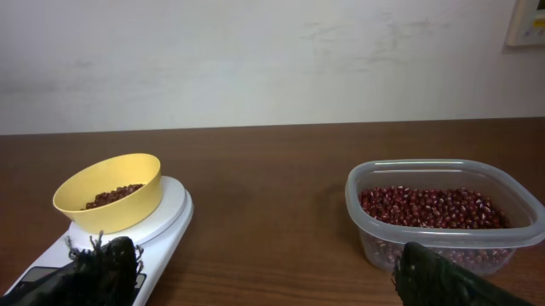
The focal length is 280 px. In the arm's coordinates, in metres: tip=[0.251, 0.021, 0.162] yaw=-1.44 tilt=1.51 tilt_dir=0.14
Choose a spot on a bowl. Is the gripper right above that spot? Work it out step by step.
Bowl: pixel (129, 169)
Going straight down, the gripper lands: below the picture
Gap right in the picture ~ -0.211 m
Gap up in the picture ~ 0.258 m
Picture right, in the arm's axes = (cos(yaw), sin(yaw)) = (cos(-1.44), sin(-1.44)) = (0.130, -0.991)
Picture up, in the arm's axes = (-sin(yaw), cos(yaw)) = (0.991, 0.130)
Move = gap right * picture right + gap up * picture up = -0.211 * (0.130, -0.991) + 0.258 * (0.991, 0.130) = (0.228, 0.243) m
Goal = tip + move = (0.251, 0.021) + (0.228, 0.243) = (0.479, 0.264) m
Length of the move = sqrt(0.228**2 + 0.243**2) = 0.333 m
Lined up (within 0.02 m)? 0.333 >= 0.02, so no
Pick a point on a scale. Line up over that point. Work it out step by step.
Scale: pixel (156, 234)
Going straight down, the gripper lands: below the picture
Gap right in the picture ~ -0.149 m
Gap up in the picture ~ 0.165 m
Picture right, in the arm's axes = (cos(yaw), sin(yaw)) = (cos(-1.44), sin(-1.44)) = (0.130, -0.991)
Picture up, in the arm's axes = (-sin(yaw), cos(yaw)) = (0.991, 0.130)
Move = gap right * picture right + gap up * picture up = -0.149 * (0.130, -0.991) + 0.165 * (0.991, 0.130) = (0.144, 0.169) m
Goal = tip + move = (0.251, 0.021) + (0.144, 0.169) = (0.395, 0.190) m
Length of the move = sqrt(0.144**2 + 0.169**2) = 0.222 m
Lined up before moving (within 0.02 m)? 0.222 >= 0.02, so no
